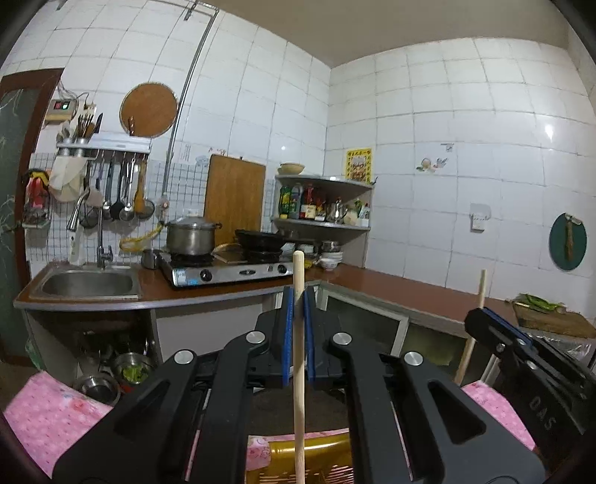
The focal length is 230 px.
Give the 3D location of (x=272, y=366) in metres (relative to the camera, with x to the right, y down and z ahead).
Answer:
(-0.008, 0.042, 0.066)

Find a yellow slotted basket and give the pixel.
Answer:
(317, 457)

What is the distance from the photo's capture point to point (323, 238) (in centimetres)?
188.6

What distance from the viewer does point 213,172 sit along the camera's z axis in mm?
1350

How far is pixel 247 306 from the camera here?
3.480ft

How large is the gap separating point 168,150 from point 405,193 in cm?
157.9

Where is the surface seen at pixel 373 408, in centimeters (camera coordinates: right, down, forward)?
(1.9, 4.4, 4.5)

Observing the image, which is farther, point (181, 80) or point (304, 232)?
point (304, 232)

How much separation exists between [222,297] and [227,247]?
58.5 centimetres

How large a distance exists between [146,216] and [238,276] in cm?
65.6

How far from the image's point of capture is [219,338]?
3.195 ft

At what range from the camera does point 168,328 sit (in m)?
0.780

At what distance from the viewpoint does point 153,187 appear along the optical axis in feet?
3.610

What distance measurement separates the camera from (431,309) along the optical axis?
0.886 metres

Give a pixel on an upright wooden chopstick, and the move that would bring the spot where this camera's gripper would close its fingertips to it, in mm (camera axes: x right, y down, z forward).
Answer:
[298,372], offset (1, 36, -24)

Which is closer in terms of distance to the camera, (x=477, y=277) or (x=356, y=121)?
(x=477, y=277)

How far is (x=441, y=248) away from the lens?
130.1 centimetres

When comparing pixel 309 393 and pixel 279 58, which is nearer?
pixel 309 393

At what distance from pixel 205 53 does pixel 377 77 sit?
1437 millimetres
